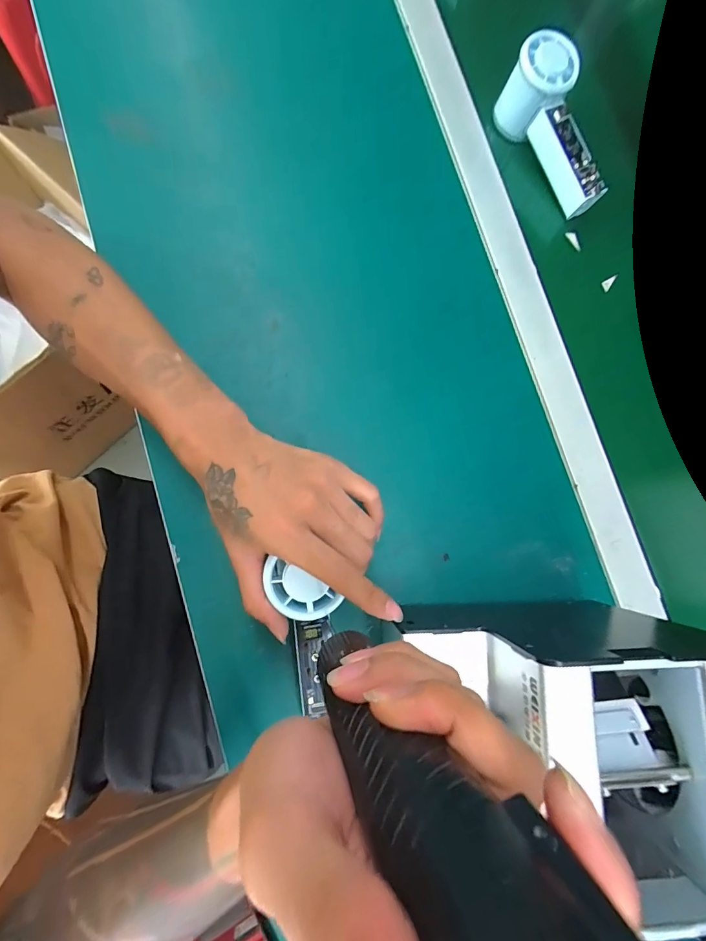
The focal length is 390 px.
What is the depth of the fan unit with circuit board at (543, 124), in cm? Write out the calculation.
Edges: (530, 34), (570, 219)
Physical size ≈ 18.4 cm
Size in pixels = √((570 − 530)² + (219 − 34)²) = 189 px
Depth = focal length × physical size ÷ size in pixels = 390 × 18.4 ÷ 189 = 38.0 cm
